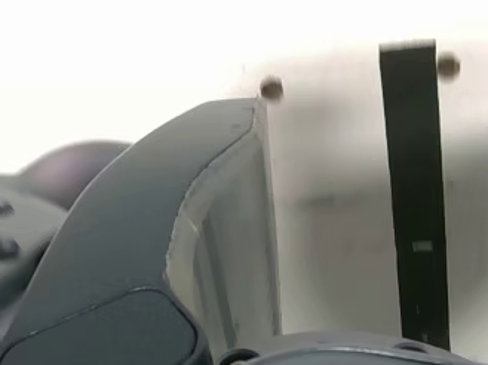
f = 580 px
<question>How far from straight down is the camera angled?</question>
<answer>22°</answer>
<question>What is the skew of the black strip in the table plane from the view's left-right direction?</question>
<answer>81°</answer>
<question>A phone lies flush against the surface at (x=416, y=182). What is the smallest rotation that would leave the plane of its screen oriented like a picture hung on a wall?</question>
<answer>90°</answer>
